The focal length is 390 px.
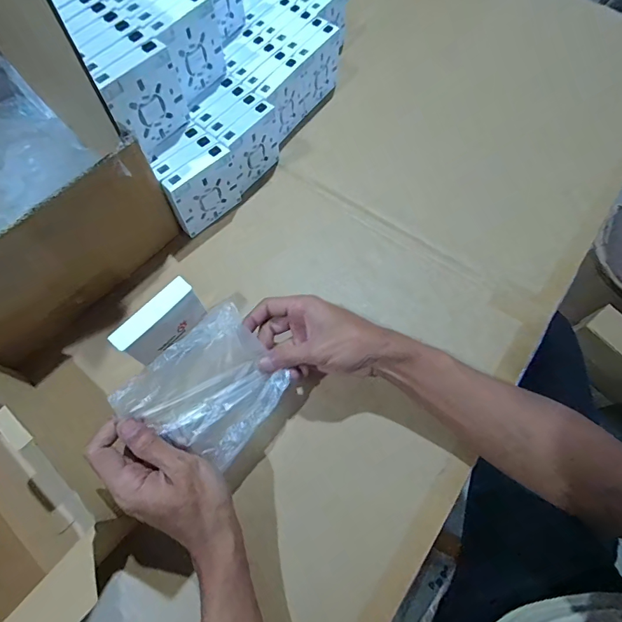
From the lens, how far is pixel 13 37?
45.4cm

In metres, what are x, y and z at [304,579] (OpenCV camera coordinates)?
(-0.006, 0.243, 0.351)

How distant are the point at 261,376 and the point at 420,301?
22.0 centimetres

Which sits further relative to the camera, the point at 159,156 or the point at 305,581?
the point at 159,156

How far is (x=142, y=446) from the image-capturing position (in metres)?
0.303

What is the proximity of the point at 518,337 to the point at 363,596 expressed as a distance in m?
0.309

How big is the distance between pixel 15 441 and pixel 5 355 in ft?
0.395

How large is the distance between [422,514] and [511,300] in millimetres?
261

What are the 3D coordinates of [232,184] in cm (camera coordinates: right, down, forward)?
(-10.0, -16.1, 49.1)

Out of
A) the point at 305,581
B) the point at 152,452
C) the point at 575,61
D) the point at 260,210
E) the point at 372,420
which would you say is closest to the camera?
the point at 152,452

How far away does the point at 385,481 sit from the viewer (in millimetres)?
389

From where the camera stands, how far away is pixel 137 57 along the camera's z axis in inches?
14.96

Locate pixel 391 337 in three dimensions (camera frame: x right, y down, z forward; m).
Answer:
(0.076, 0.025, 0.366)

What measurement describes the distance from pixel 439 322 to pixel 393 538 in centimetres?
23.5

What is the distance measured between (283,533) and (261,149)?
0.448 meters

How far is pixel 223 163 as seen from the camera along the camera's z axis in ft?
1.494

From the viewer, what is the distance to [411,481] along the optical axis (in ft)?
1.272

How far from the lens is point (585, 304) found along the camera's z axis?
1054 mm

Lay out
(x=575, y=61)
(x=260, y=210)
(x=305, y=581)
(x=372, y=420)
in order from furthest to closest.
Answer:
(x=575, y=61)
(x=260, y=210)
(x=372, y=420)
(x=305, y=581)

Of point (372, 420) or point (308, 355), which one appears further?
point (372, 420)

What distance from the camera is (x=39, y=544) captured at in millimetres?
366

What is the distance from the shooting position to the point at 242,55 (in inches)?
20.18

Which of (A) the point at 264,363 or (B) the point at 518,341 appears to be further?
(B) the point at 518,341
